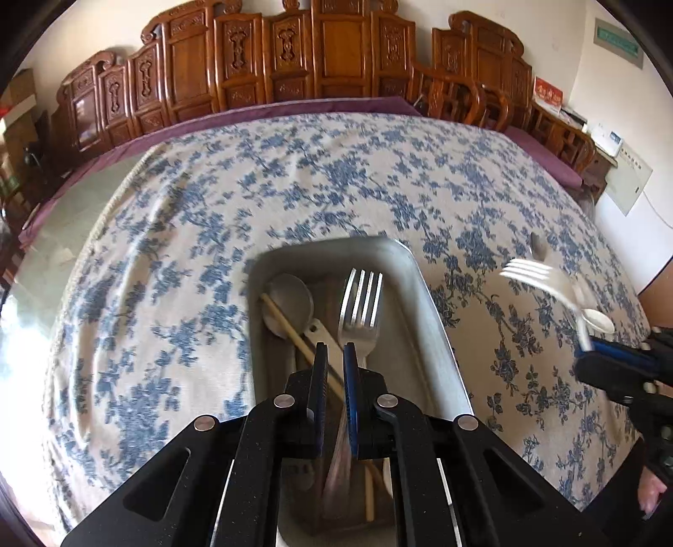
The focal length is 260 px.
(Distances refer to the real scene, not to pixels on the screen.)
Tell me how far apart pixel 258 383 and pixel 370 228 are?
20.3 centimetres

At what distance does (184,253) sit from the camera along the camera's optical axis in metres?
0.256

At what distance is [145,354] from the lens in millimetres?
187

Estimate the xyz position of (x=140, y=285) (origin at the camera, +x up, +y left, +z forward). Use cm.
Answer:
(0.2, 21.9, 22.9)

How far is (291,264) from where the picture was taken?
20.2 centimetres

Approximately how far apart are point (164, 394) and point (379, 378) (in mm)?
186

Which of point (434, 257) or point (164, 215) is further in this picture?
point (164, 215)

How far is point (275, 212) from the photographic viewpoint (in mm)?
293

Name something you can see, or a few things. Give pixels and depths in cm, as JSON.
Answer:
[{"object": "grey metal spoon", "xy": [290, 298], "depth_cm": 20.2}, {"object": "rectangular grey metal tray", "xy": [437, 336], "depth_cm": 15.9}, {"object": "pale wooden chopstick", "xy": [290, 328], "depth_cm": 18.8}, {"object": "silver metal fork", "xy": [361, 311], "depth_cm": 18.9}]

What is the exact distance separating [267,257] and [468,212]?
275 mm

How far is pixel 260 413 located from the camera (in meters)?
0.072

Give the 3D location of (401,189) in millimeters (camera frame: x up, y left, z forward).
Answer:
(132, -89, 328)

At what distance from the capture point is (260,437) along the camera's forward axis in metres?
0.062

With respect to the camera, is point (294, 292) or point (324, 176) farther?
point (324, 176)

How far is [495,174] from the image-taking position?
0.391m

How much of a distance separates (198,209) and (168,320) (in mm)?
163

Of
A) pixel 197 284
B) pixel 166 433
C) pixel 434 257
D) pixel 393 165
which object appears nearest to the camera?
pixel 166 433

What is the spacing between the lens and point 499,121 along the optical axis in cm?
61.1
